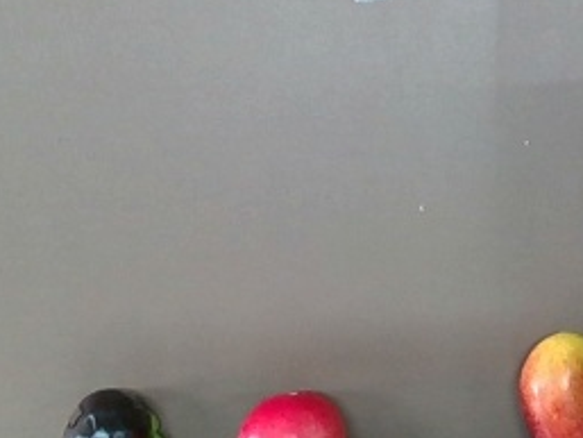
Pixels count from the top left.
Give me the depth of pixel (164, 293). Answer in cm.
Pixel (164, 293) sits about 67.1 cm away.

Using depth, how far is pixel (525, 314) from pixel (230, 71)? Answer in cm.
About 27.9 cm, straight-line.

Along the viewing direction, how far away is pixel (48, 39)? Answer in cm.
Somewhere near 66.2 cm.

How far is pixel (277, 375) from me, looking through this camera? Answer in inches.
It's about 26.2 in away.

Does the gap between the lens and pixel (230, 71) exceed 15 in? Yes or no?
Yes.

